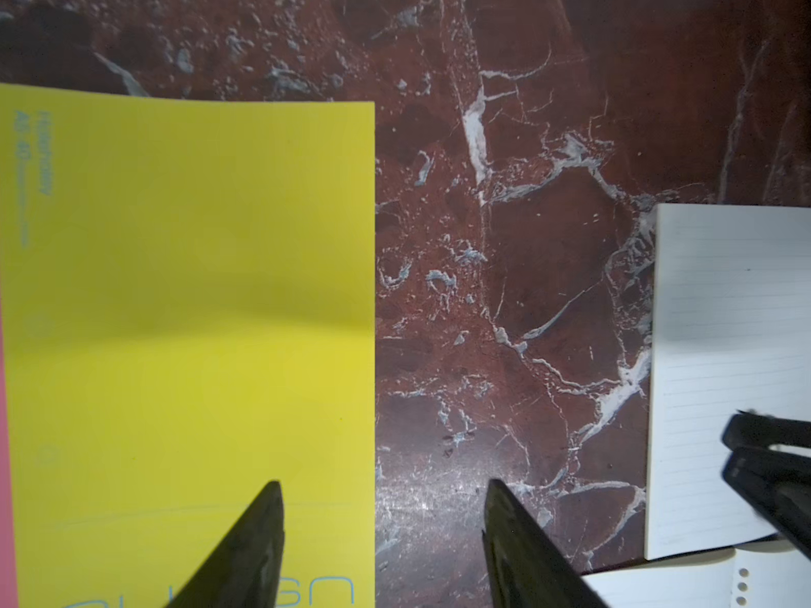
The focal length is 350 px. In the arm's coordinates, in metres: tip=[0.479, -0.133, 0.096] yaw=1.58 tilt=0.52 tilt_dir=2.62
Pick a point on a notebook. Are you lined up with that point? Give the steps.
Notebook: at (170, 228)
Spot straight below the gripper: (341, 406)
Gap right in the image ≈ -0.070 m
Gap up in the image ≈ 0.077 m
Image right, in the arm's axes = (cos(yaw), sin(yaw)) = (cos(1.58), sin(1.58)) = (-0.009, 1.000)
Image up, in the arm's axes = (-sin(yaw), cos(yaw)) = (-1.000, -0.009)
Move = gap right * image right + gap up * image up = -0.070 * (-0.009, 1.000) + 0.077 * (-1.000, -0.009) = (-0.076, -0.071) m
Goal = tip + move = (0.479, -0.133) + (-0.076, -0.071) = (0.403, -0.204) m
Distance to move = sqrt((-0.076)^2 + (-0.071)^2) = 0.104 m
Lined up (within 0.02 m)? 0.104 >= 0.02, so no
